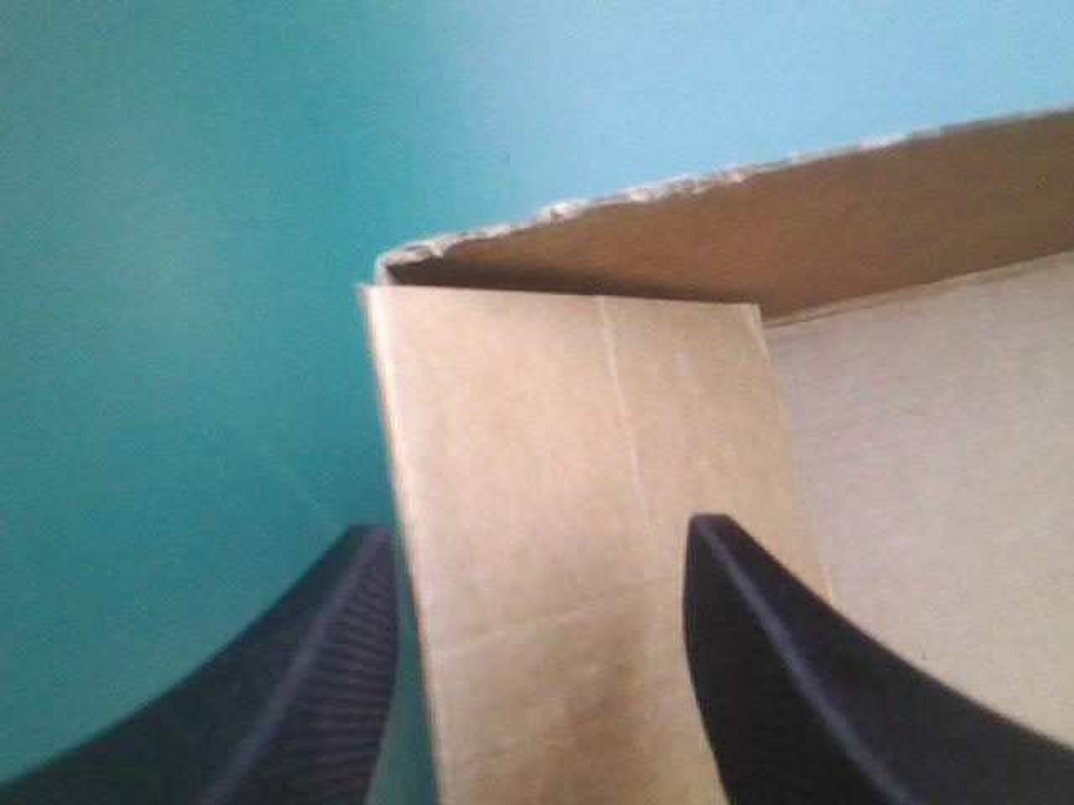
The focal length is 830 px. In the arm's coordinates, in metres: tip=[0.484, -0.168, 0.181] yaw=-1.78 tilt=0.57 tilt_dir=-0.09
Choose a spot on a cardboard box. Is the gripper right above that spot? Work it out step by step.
Cardboard box: at (818, 347)
Going straight down, the gripper lands at: (541, 578)
Offset right in the picture: about 0.067 m
Offset up in the picture: about 0.052 m
Picture right, in the arm's axes = (cos(yaw), sin(yaw)) = (cos(-1.78), sin(-1.78)) = (-0.208, -0.978)
Picture up, in the arm's axes = (-sin(yaw), cos(yaw)) = (0.978, -0.208)
Move = offset right * picture right + offset up * picture up = 0.067 * (-0.208, -0.978) + 0.052 * (0.978, -0.208) = (0.037, -0.076) m
Target = tip + move = (0.484, -0.168) + (0.037, -0.076) = (0.521, -0.244) m
Distance to move = sqrt(0.037^2 + (-0.076)^2) = 0.085 m
Lined up (within 0.02 m)? 0.085 >= 0.02, so no
